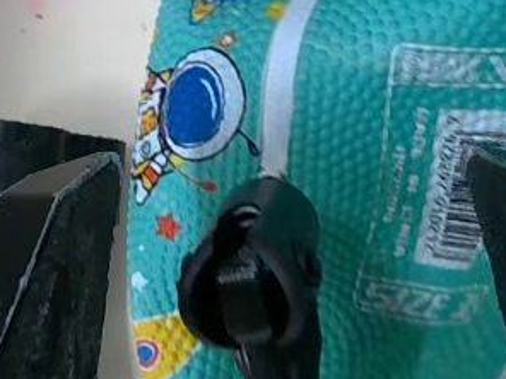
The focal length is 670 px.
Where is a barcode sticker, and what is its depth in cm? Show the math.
Pixel: (447, 244)
Endpoints: (452, 269), (479, 109)
Size in pixels = √((479 - 452)² + (269 - 109)²) = 162 px
True size ≈ 2.9 cm
Distance from the camera = focal length × true size / size in pixels = 670 × 2.9 / 162 = 12.0 cm
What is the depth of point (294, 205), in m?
0.121
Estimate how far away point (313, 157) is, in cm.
12.6
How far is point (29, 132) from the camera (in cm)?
19.2
